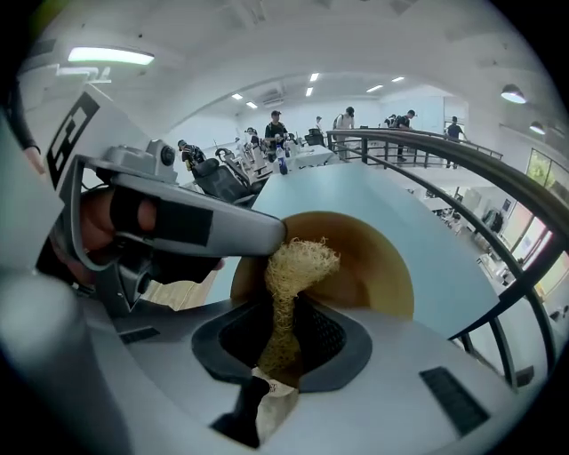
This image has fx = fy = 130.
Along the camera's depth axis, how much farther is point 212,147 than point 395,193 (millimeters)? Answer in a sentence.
From the viewpoint, point 212,147 is farther than point 395,193 by approximately 3608 millimetres.
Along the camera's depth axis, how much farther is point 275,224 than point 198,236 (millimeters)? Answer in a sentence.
From the viewpoint, point 275,224 is farther than point 198,236 by approximately 28 millimetres.
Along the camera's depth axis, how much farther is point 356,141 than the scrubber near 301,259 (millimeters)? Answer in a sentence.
From the viewpoint, point 356,141 is farther than the scrubber near 301,259 by approximately 2451 millimetres.
